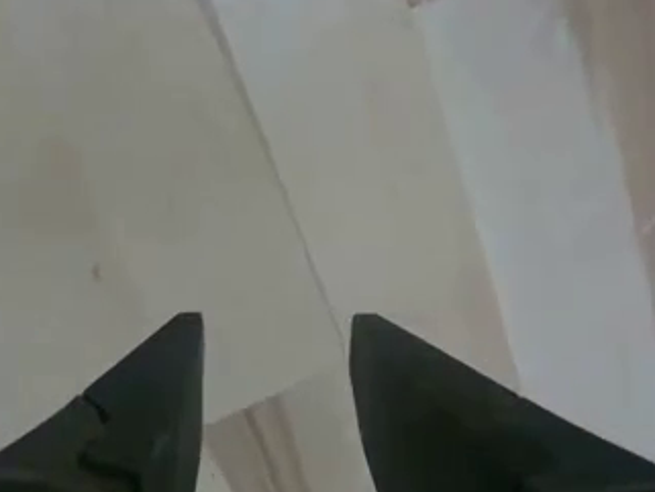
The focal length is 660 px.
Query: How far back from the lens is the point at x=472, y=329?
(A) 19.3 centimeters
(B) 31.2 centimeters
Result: (A)
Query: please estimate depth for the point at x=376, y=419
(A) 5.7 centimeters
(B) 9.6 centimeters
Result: (B)
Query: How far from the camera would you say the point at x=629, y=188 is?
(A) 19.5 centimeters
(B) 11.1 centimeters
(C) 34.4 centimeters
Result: (A)
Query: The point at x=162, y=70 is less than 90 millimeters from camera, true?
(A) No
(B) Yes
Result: (A)
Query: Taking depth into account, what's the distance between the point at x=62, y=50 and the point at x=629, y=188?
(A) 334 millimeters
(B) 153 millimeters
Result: (B)
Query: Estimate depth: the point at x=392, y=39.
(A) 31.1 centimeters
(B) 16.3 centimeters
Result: (B)
